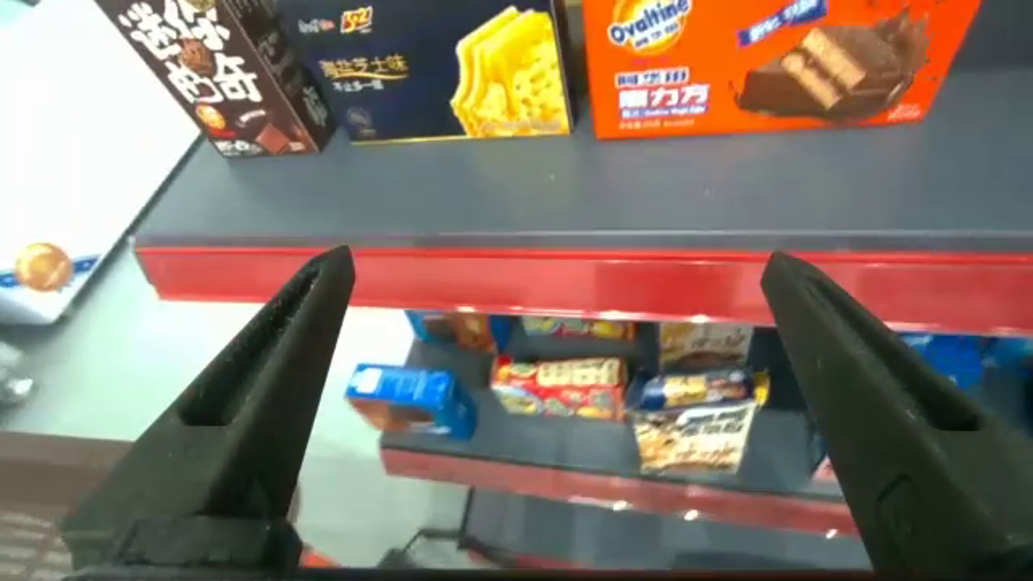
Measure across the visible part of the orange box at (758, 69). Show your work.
True span ≈ 17.6 cm
Edges: (589, 69), (948, 69)
Apparent span = 948 - 589 = 359 px
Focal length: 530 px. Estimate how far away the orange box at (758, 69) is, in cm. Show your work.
Distance from the camera = focal length × true span / apparent span = 530 × 17.6 / 359 = 26.0 cm
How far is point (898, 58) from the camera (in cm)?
25.9
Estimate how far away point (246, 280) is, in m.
0.368
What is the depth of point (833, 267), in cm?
25.5
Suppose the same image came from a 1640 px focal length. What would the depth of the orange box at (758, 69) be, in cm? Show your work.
Distance from the camera = focal length × true span / apparent span = 1640 × 17.6 / 359 = 80.4 cm
